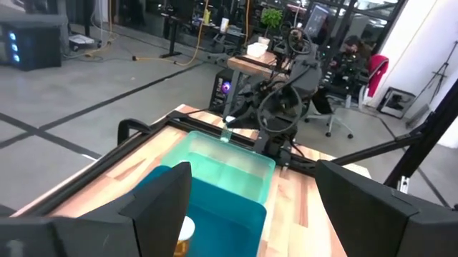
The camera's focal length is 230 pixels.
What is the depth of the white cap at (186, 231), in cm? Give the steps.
Real size ≈ 3.7 cm
Endpoints: (184, 240), (191, 219)
Size in the image = √((191 - 184)² + (240 - 219)²) = 22 px
Distance = focal length · real size / size in the image = 230 · 3.7 / 22 = 38.7 cm
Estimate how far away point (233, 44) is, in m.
4.524
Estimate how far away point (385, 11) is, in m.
4.233
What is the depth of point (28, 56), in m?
2.918
